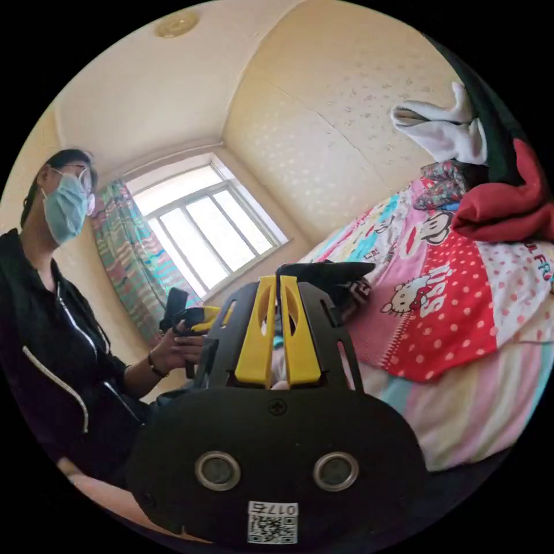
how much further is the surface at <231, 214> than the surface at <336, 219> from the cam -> 0.44 metres
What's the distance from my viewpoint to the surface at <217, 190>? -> 2.32 metres
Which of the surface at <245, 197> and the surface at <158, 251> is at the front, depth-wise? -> the surface at <158, 251>
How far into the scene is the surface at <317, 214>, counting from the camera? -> 2.07 metres
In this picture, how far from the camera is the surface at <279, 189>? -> 2.26 metres
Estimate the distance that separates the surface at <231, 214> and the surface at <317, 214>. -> 1.31 metres
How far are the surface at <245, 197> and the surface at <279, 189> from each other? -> 0.56 metres
